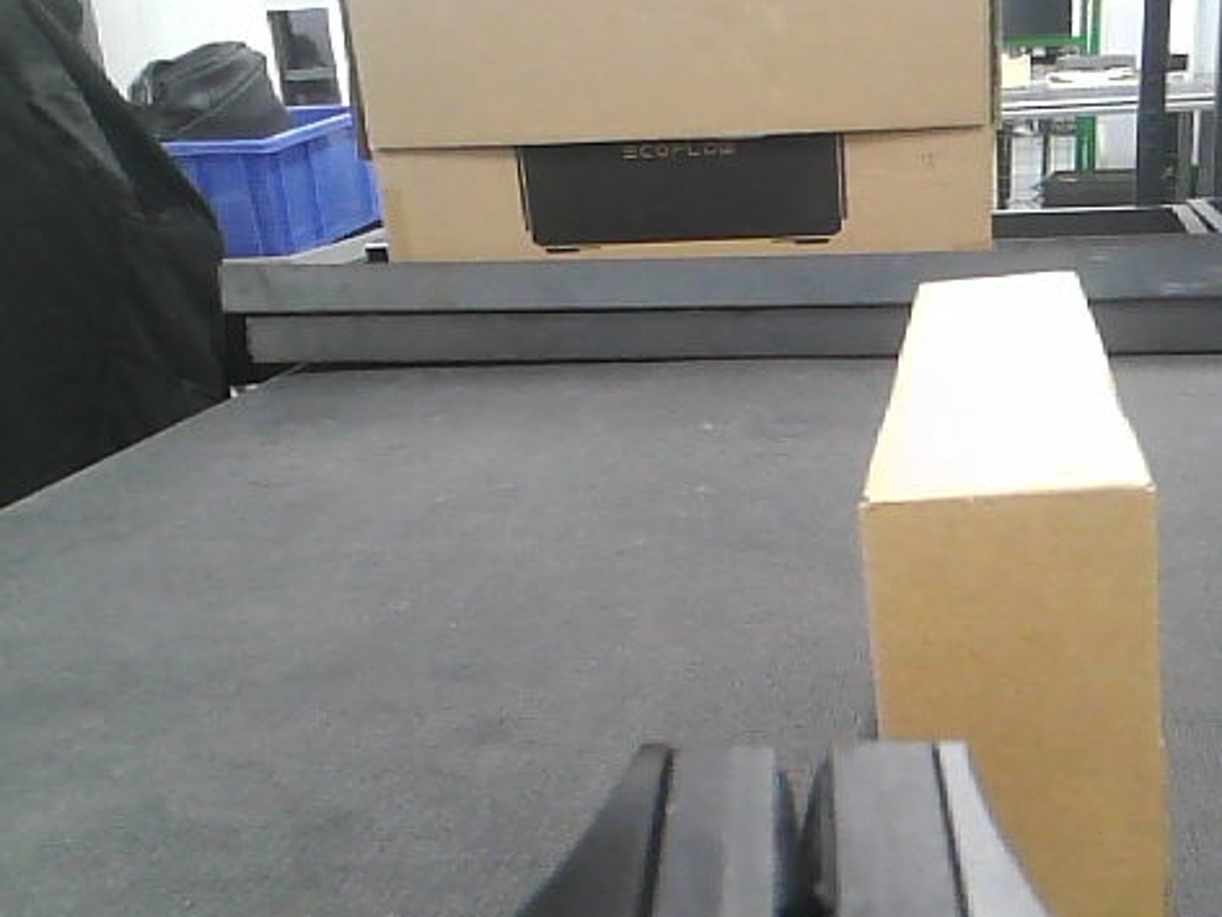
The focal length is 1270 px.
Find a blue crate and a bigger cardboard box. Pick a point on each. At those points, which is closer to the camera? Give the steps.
Blue crate: at (260, 180), depth ~ 164.3 cm
Bigger cardboard box: at (669, 94), depth ~ 93.8 cm
Comparison: 93.8 < 164.3
Answer: bigger cardboard box
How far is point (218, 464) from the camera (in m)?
0.817
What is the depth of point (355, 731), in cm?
47.4
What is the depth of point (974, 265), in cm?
92.0
